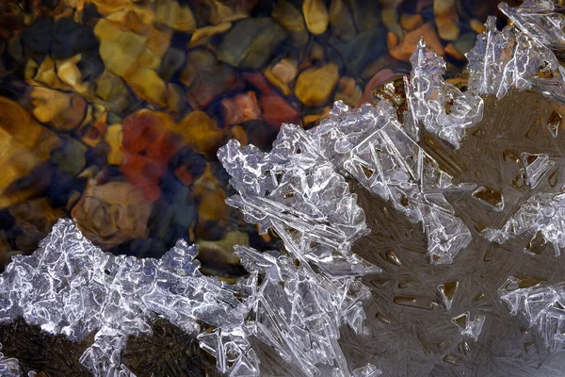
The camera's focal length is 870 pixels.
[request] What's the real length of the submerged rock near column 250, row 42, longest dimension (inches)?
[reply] 2.4 inches
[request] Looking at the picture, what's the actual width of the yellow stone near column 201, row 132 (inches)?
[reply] 1.6 inches
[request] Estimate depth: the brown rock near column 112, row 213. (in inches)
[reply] 30.0 inches
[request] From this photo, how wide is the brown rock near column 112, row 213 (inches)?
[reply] 2.7 inches
